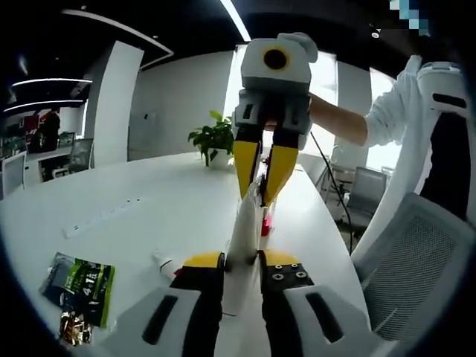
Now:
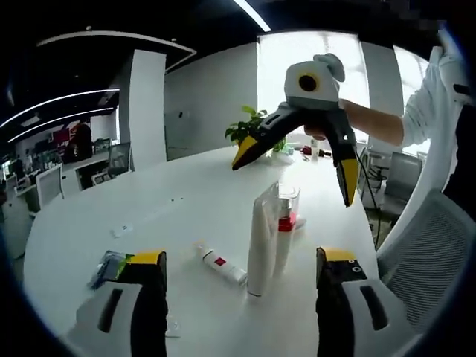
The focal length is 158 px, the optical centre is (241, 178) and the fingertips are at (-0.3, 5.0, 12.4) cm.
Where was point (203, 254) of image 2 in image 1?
[160, 264]
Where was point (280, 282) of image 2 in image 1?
[248, 298]
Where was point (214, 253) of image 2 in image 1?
[173, 263]
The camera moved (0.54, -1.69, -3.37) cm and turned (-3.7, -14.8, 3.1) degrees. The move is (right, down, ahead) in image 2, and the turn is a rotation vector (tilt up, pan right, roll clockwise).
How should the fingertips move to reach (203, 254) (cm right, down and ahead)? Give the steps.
In image 1: (160, 264)
Lens distortion: too large to triangulate
Depth by eye ≈ 25.5 cm
Right of the camera ≈ -6.8 cm
Down from the camera ≈ 13.7 cm
From the fingertips = (right, down, depth) - fingertips = (-6.8, 13.7, 25.5) - (-0.3, 5.0, 12.4) = (-6.5, 8.7, 13.1) cm
Between the fingers? no
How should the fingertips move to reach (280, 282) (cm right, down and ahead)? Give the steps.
In image 1: (248, 298)
Lens distortion: too large to triangulate
Depth by eye ≈ 21.8 cm
Right of the camera ≈ 6.5 cm
Down from the camera ≈ 17.4 cm
From the fingertips = (right, down, depth) - fingertips = (6.5, 17.4, 21.8) - (-0.3, 5.0, 12.4) = (6.8, 12.4, 9.4) cm
Between the fingers? no
